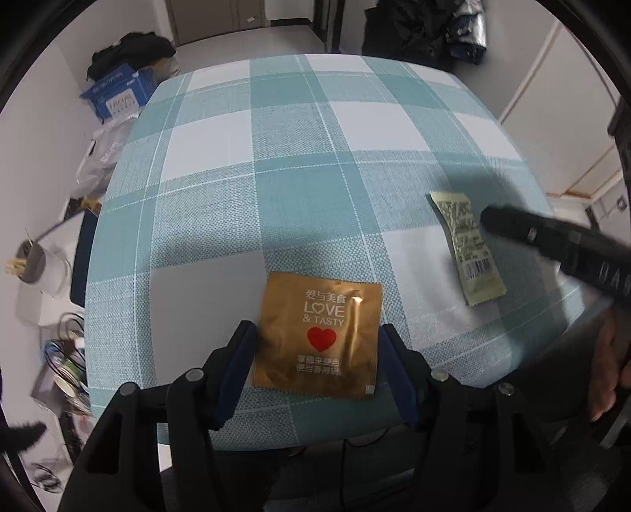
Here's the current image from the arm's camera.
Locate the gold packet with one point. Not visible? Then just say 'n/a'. column 320, row 335
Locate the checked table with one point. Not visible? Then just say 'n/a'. column 300, row 130
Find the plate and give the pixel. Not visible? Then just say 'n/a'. n/a
